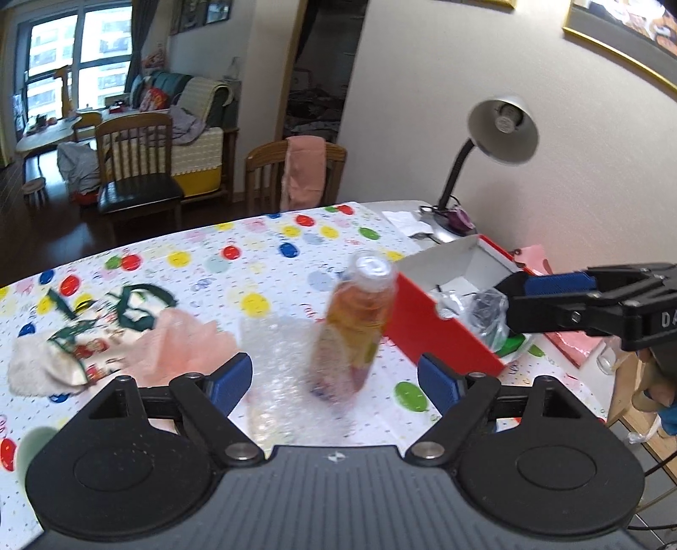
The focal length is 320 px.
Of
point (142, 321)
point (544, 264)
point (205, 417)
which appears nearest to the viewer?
point (205, 417)

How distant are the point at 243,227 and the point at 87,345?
409 mm

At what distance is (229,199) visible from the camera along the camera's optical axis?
2.116m

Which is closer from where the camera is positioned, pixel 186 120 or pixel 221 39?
pixel 186 120

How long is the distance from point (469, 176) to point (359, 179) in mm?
489

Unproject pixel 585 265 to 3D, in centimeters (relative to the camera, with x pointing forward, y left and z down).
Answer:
(66.7, -68.3, -4.4)

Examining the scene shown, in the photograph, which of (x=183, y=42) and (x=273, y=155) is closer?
(x=273, y=155)

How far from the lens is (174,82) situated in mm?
2303

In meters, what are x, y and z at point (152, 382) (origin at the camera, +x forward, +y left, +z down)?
(0.259, 0.177, 0.097)

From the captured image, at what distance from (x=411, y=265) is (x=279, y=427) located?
304mm

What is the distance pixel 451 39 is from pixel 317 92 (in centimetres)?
321.2

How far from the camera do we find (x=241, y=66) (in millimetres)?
1676

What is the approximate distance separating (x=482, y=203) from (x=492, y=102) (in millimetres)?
455

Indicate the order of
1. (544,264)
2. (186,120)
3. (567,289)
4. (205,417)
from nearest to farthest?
(205,417), (567,289), (544,264), (186,120)

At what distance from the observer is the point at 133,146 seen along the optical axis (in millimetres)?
1396

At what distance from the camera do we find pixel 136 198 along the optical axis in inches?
50.68

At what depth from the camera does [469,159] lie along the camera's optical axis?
0.859 metres

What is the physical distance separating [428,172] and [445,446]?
105.1 centimetres

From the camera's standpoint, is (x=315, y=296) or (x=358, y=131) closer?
(x=315, y=296)

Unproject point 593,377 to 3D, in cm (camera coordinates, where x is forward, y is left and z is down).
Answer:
(47.8, -54.4, 20.1)

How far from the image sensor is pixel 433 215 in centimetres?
80.4

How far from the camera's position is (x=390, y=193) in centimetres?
114.4

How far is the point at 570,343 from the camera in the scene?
1.655 feet
